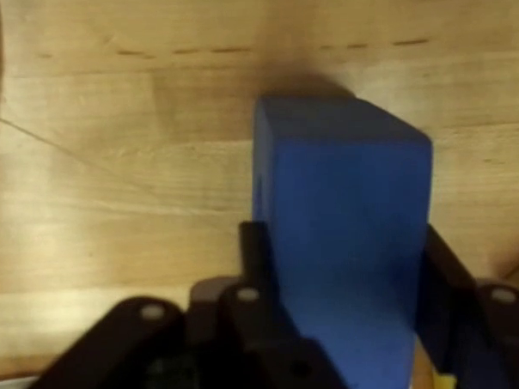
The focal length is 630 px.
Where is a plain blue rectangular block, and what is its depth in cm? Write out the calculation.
Position in the image: (344, 160)
Endpoints: (272, 250), (421, 254)
Size in pixels = √((421 − 272)² + (254 − 250)²) = 149 px
Actual size ≈ 3.5 cm
Depth = focal length × actual size / size in pixels = 630 × 3.5 / 149 = 14.8 cm
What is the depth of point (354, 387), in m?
0.156
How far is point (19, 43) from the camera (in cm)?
20.7
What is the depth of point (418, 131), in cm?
15.1
